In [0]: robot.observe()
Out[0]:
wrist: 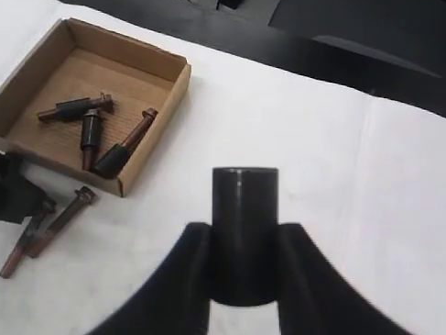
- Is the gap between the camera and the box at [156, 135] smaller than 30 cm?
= Nope
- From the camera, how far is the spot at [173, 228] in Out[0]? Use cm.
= 43.3
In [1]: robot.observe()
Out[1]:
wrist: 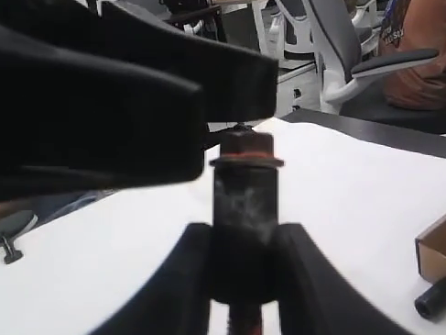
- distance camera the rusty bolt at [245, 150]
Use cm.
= 12.1
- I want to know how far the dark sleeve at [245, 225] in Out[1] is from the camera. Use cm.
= 11.3
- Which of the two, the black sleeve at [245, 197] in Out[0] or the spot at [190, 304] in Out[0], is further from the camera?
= black sleeve at [245, 197] in Out[0]
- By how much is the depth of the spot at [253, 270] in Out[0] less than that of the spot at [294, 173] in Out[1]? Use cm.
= 52.3
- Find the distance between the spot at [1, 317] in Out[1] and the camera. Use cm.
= 50.0
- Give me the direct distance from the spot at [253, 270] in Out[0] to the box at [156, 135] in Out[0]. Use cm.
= 35.5
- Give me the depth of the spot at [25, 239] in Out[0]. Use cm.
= 41.4
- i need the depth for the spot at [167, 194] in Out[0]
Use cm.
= 44.9
